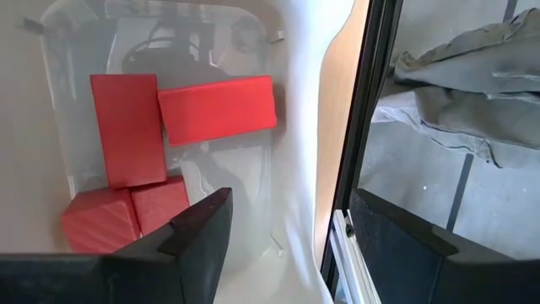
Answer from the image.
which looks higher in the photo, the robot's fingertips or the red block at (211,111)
the red block at (211,111)
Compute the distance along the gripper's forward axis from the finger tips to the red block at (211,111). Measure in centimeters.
about 5.3 cm
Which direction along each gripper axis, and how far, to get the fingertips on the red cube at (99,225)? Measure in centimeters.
10.1 cm to the left; 2.9 cm down; 2.5 cm forward
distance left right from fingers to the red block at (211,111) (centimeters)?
4.4 cm to the left
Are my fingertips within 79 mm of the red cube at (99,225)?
no
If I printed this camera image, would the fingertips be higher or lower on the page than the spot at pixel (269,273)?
higher
